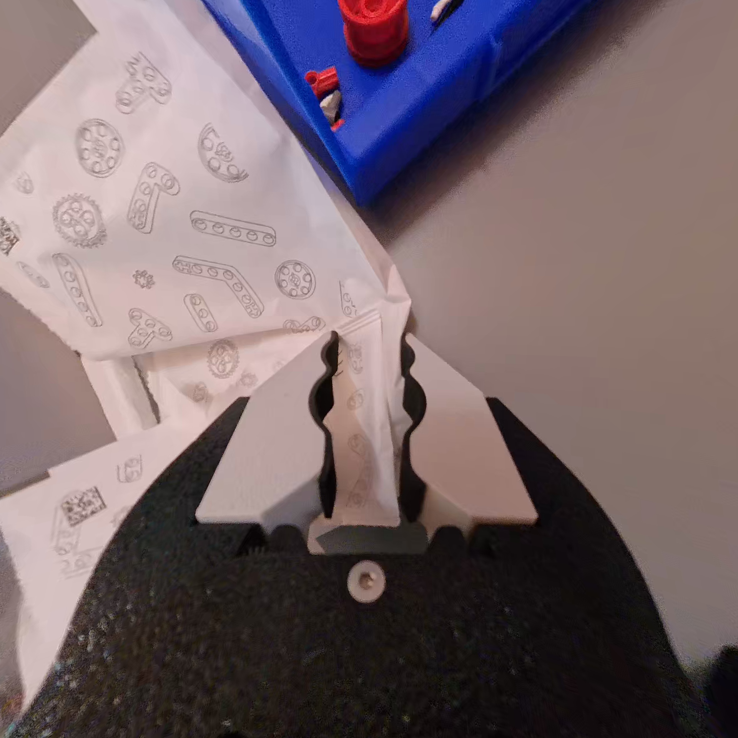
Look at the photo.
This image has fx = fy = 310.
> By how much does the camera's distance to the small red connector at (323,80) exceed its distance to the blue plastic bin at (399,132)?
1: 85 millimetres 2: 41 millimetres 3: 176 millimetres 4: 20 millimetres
2
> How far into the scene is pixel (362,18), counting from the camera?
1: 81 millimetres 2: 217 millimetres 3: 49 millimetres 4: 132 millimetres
4
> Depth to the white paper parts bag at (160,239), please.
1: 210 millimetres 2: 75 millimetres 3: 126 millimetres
3
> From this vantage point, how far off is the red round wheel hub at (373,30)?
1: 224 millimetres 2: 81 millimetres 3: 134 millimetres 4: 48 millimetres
3
